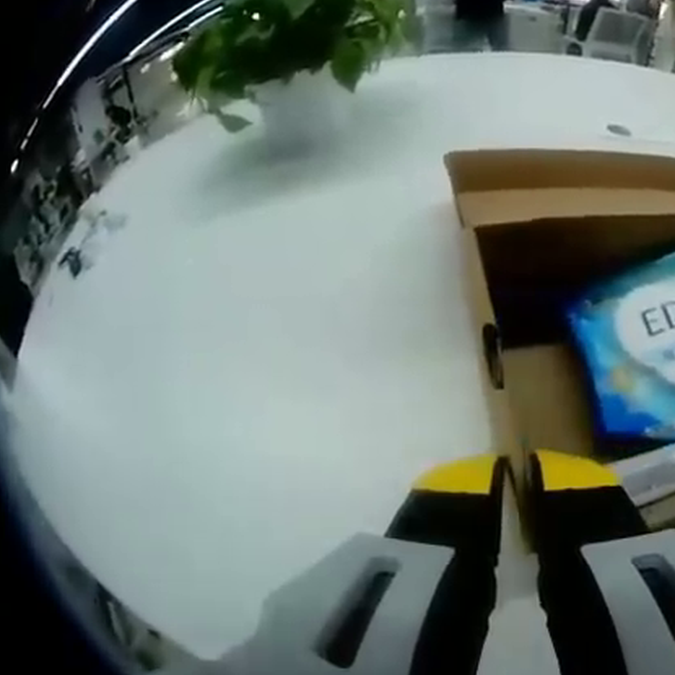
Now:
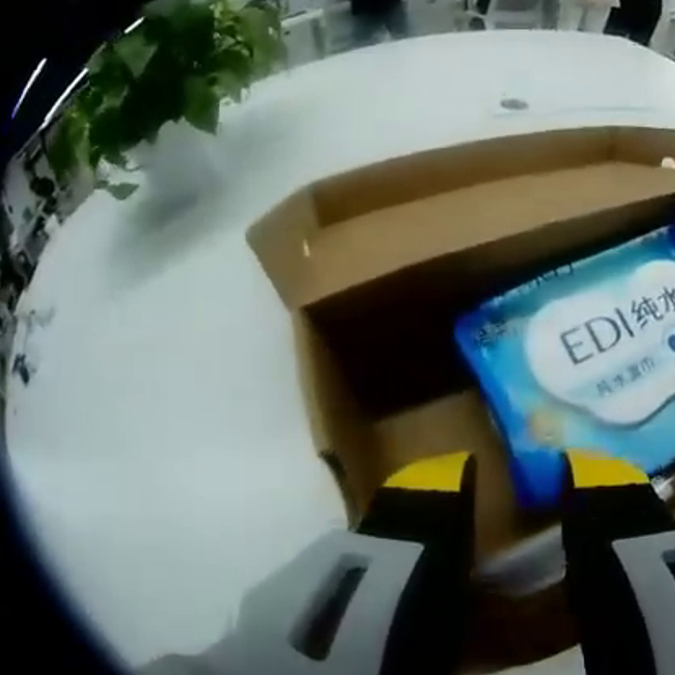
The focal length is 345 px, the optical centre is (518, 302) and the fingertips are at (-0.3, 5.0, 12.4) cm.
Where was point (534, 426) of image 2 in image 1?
[613, 376]
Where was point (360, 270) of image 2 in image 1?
[520, 216]
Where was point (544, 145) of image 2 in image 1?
[646, 165]
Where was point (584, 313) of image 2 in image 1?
[662, 297]
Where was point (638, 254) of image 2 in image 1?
out of view
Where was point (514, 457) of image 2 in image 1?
[596, 396]
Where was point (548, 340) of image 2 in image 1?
[632, 315]
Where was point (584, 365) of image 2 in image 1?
[657, 336]
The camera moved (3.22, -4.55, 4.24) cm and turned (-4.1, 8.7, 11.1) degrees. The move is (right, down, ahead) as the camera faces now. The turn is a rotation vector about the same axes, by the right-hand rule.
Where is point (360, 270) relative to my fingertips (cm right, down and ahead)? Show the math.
Same point in image 1: (520, 216)
Lens distortion: too large to triangulate
Depth ≈ 14.1 cm
Right of the camera ≈ -7.0 cm
Down from the camera ≈ -1.4 cm
Offset = (right, down, depth) - fingertips = (-7.0, -1.4, 14.1) - (-0.3, 5.0, 12.4) = (-6.7, -6.4, 1.7) cm
Between the fingers? no
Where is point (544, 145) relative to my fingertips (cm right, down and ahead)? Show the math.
Same point in image 1: (646, 165)
Lens distortion: too large to triangulate
Depth ≈ 29.7 cm
Right of the camera ≈ 2.4 cm
Down from the camera ≈ -14.6 cm
Offset = (right, down, depth) - fingertips = (2.4, -14.6, 29.7) - (-0.3, 5.0, 12.4) = (2.7, -19.6, 17.3) cm
Between the fingers? no
